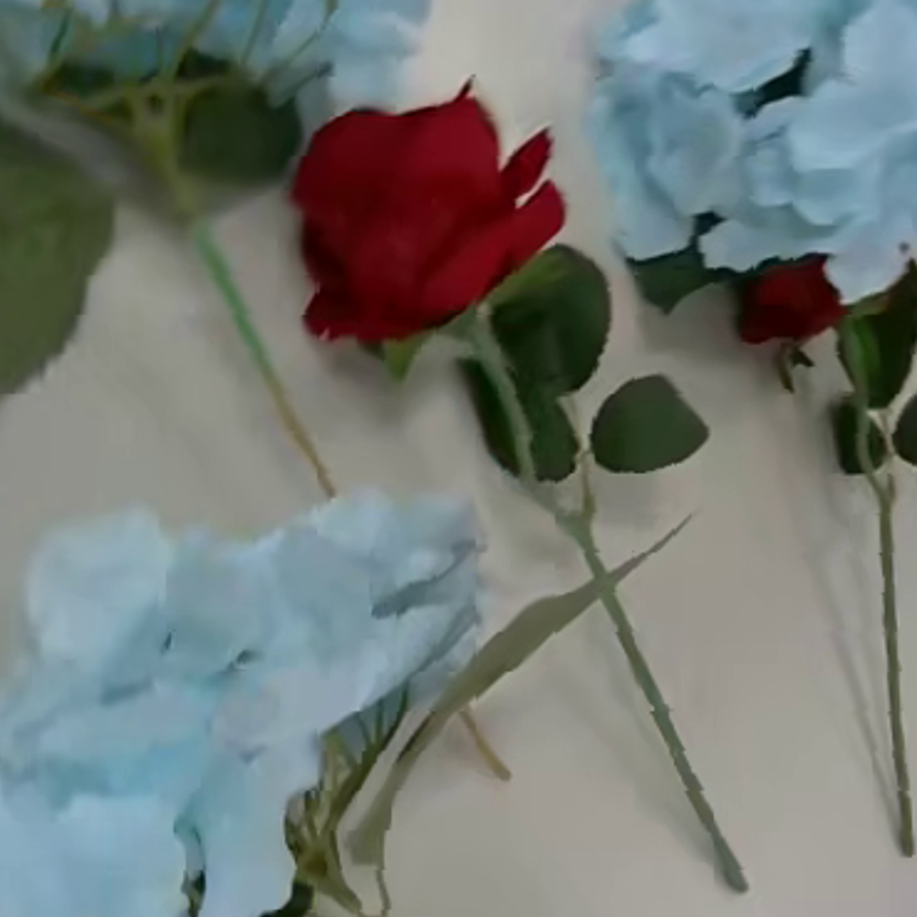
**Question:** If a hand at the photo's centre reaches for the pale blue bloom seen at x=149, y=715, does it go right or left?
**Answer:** left

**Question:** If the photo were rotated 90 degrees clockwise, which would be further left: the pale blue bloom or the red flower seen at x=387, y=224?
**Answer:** the pale blue bloom

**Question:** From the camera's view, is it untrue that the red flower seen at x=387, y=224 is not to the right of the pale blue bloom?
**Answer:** yes

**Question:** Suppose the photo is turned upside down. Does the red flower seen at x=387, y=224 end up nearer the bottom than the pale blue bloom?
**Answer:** yes

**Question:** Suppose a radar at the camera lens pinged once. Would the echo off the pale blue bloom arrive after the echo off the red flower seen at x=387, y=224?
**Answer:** no

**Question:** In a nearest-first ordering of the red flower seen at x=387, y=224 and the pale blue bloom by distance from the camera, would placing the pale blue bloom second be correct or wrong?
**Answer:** wrong

